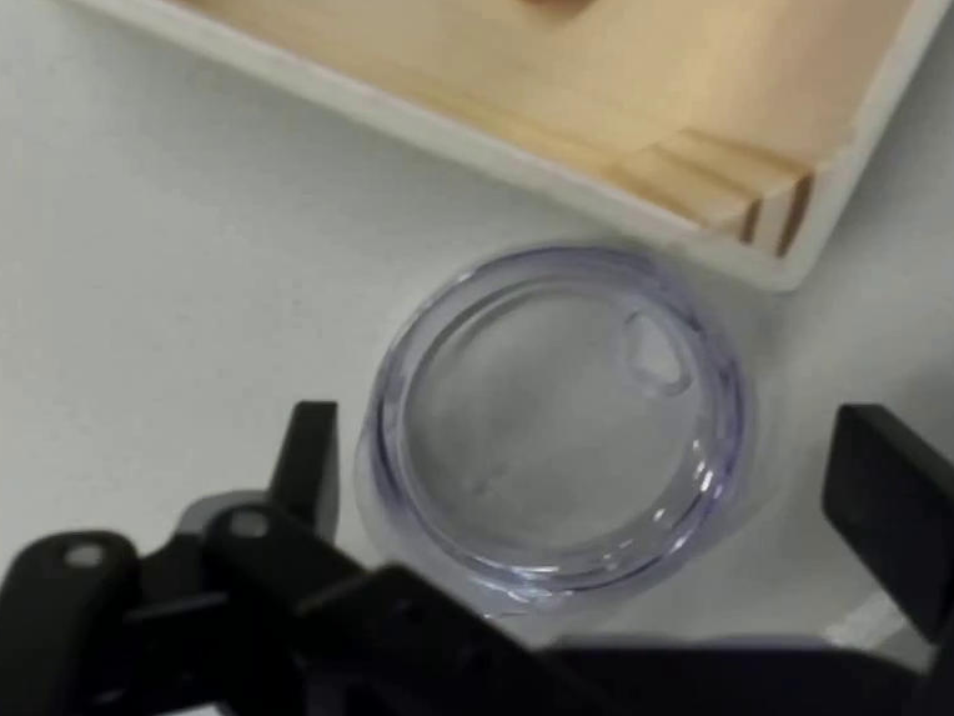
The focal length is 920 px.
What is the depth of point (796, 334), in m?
0.193
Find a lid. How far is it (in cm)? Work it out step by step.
Location: (560, 424)
Edges: (411, 319), (695, 532)
Size in the image = √((695 - 411)² + (532 - 319)²) = 355 px
Physical size ≈ 8.0 cm
Depth = focal length × physical size / size in the image = 920 × 8.0 / 355 = 20.7 cm
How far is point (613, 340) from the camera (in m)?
0.192
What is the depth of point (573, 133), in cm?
17.7
